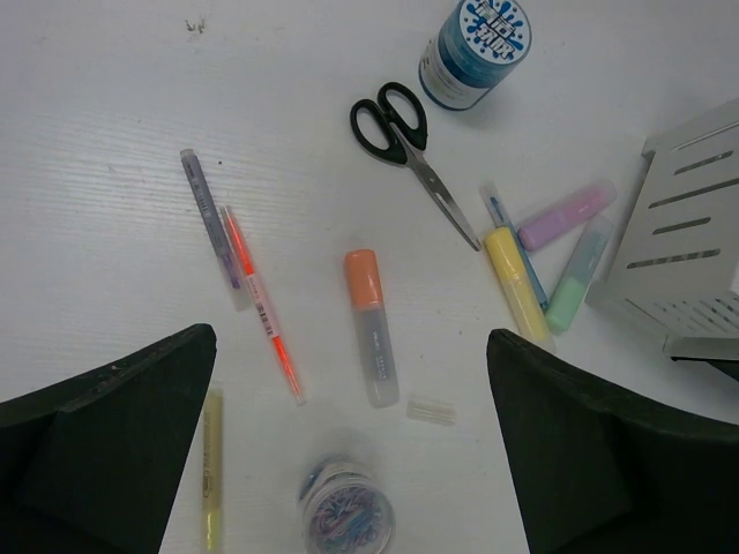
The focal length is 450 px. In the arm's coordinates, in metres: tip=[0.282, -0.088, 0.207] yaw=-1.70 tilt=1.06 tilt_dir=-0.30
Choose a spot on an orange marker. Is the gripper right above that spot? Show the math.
Orange marker: at (372, 327)
Spot straight below the gripper: (280, 345)
Gap right in the picture ~ 0.066 m
Gap up in the picture ~ 0.015 m
Picture right, in the arm's axes = (cos(yaw), sin(yaw)) = (cos(-1.70), sin(-1.70)) = (-0.129, -0.992)
Picture up, in the arm's axes = (-sin(yaw), cos(yaw)) = (0.992, -0.129)
Move = gap right * picture right + gap up * picture up = 0.066 * (-0.129, -0.992) + 0.015 * (0.992, -0.129) = (0.006, -0.067) m
Target = tip + move = (0.282, -0.088) + (0.006, -0.067) = (0.288, -0.155) m
Length of the move = sqrt(0.006**2 + (-0.067)**2) = 0.067 m
Lined up (within 0.02 m)? 0.067 >= 0.02, so no
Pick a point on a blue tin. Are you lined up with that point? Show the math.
Blue tin: at (475, 47)
Spot straight below the gripper: (280, 345)
Gap right in the picture ~ 0.121 m
Gap up in the picture ~ 0.214 m
Picture right, in the arm's axes = (cos(yaw), sin(yaw)) = (cos(-1.70), sin(-1.70)) = (-0.129, -0.992)
Picture up, in the arm's axes = (-sin(yaw), cos(yaw)) = (0.992, -0.129)
Move = gap right * picture right + gap up * picture up = 0.121 * (-0.129, -0.992) + 0.214 * (0.992, -0.129) = (0.197, -0.148) m
Target = tip + move = (0.282, -0.088) + (0.197, -0.148) = (0.479, -0.236) m
Length of the move = sqrt(0.197**2 + (-0.148)**2) = 0.246 m
Lined up (within 0.02 m)? 0.246 >= 0.02, so no
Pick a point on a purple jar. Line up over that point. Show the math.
Purple jar: at (346, 522)
Spot straight below the gripper: (280, 345)
Gap right in the picture ~ 0.042 m
Gap up in the picture ~ -0.114 m
Picture right, in the arm's axes = (cos(yaw), sin(yaw)) = (cos(-1.70), sin(-1.70)) = (-0.129, -0.992)
Picture up, in the arm's axes = (-sin(yaw), cos(yaw)) = (0.992, -0.129)
Move = gap right * picture right + gap up * picture up = 0.042 * (-0.129, -0.992) + (-0.114) * (0.992, -0.129) = (-0.119, -0.027) m
Target = tip + move = (0.282, -0.088) + (-0.119, -0.027) = (0.163, -0.115) m
Length of the move = sqrt((-0.119)**2 + (-0.027)**2) = 0.122 m
Lined up to begin with (within 0.02 m)? 0.122 >= 0.02, so no
